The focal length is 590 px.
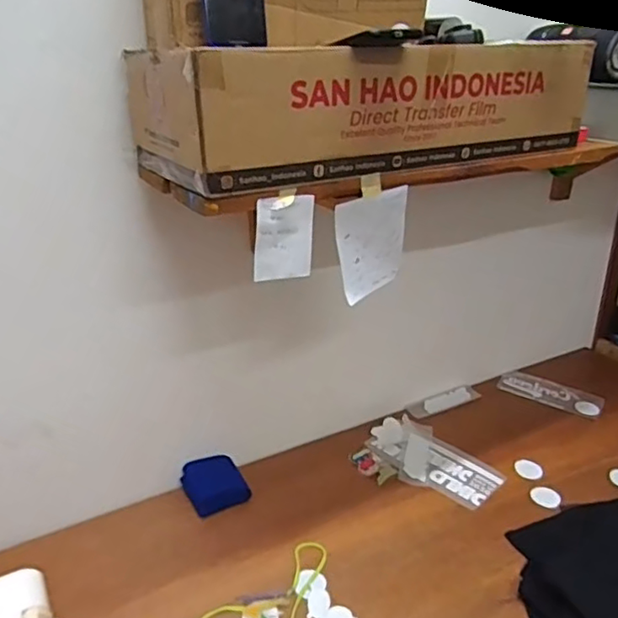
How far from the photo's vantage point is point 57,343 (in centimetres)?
103.6

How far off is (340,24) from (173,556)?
2.963 ft

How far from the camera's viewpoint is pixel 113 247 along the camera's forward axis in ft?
3.386

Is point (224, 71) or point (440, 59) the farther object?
point (440, 59)

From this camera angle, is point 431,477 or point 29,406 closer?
point 29,406

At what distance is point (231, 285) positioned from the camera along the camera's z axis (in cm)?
117.8

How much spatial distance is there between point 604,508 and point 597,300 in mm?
751

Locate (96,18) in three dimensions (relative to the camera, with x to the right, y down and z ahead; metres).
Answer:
(-0.315, -0.430, 0.878)

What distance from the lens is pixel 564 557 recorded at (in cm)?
102.3

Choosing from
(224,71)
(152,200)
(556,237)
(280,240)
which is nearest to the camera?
(224,71)

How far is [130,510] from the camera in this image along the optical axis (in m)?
1.152

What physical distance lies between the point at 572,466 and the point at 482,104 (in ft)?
2.679

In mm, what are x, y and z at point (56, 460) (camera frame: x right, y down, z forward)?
(-456, 273, 1071)

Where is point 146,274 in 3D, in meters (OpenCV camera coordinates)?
(-0.295, -0.062, 1.073)

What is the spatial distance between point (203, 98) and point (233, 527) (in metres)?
0.789

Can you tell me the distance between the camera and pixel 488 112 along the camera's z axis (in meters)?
0.836

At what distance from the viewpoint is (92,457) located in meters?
1.108

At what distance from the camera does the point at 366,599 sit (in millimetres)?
970

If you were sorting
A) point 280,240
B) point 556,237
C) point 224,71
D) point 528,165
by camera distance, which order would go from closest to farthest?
point 224,71
point 280,240
point 528,165
point 556,237

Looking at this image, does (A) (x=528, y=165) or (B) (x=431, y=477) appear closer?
(A) (x=528, y=165)

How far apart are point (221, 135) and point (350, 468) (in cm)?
81.1

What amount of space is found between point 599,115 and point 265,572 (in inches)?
39.98

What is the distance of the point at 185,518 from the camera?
1133 mm
